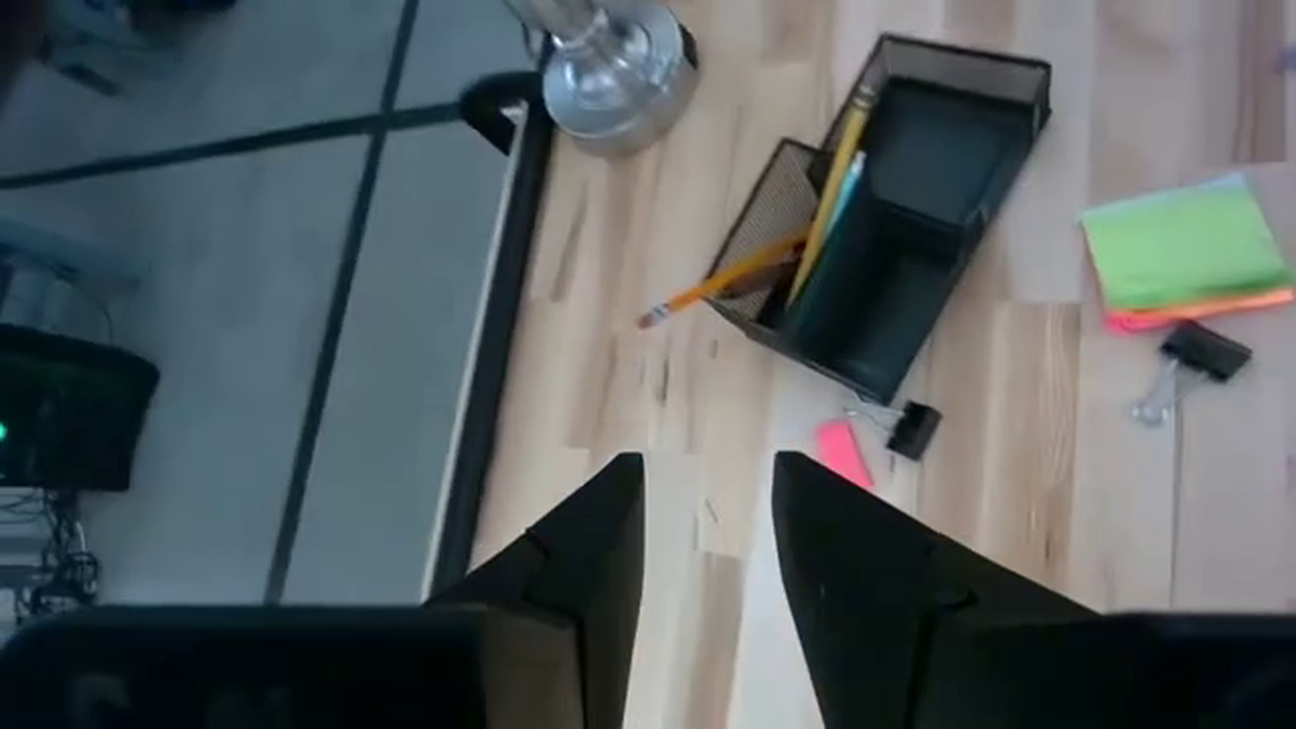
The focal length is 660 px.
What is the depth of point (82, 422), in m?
2.130
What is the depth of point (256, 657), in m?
0.035
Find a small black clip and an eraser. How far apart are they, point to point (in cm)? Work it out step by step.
Small black clip: pixel (916, 428), depth ≈ 38.8 cm
Eraser: pixel (845, 454), depth ≈ 40.8 cm
Difference in the image plane ≈ 4.1 cm
Depth difference = 40.8 − 38.8 = 2.0 cm
Straight-line distance = √(difference in the image plane² + depth difference²) = √(4.1² + 2.0²) = 4.6 cm
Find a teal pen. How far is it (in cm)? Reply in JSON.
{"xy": [843, 199], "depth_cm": 34.3}
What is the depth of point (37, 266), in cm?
241.6
